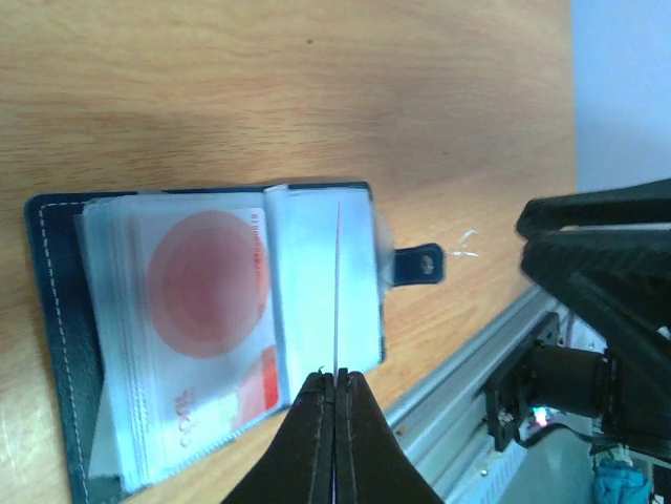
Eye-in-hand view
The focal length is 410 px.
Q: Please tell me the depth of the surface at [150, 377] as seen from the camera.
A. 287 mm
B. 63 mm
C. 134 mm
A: C.
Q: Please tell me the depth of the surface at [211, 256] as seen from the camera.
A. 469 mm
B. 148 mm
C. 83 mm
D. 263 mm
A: B.
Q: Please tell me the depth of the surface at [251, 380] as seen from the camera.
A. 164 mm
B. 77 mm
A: A.
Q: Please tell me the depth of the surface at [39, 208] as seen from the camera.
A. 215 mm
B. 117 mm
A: B.
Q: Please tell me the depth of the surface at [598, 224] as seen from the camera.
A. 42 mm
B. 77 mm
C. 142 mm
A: C.
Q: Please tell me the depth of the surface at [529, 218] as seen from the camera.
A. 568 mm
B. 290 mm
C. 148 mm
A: C.
